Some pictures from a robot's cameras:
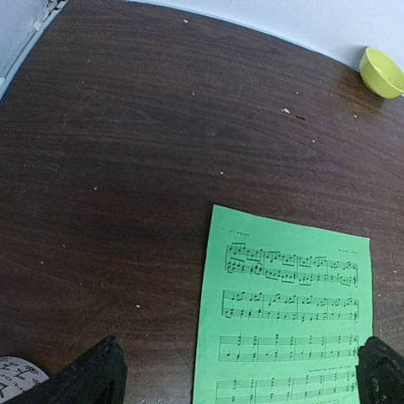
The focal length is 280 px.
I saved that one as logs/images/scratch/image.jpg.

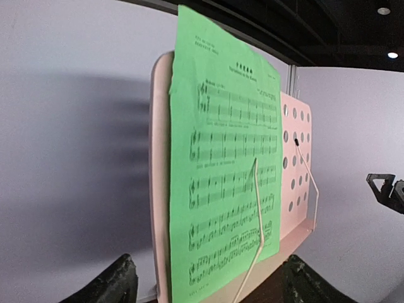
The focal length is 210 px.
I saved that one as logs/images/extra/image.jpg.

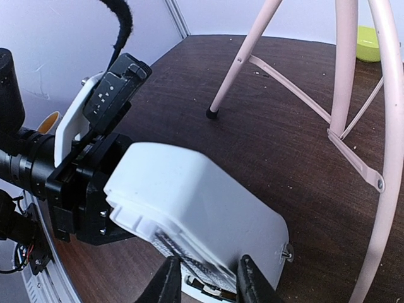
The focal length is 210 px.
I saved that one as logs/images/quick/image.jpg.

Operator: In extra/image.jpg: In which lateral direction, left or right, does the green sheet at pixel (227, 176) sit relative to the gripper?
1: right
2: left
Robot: 1: right
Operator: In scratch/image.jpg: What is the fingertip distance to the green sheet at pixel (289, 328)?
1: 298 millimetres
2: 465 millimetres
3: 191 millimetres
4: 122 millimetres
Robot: 3: 191 millimetres
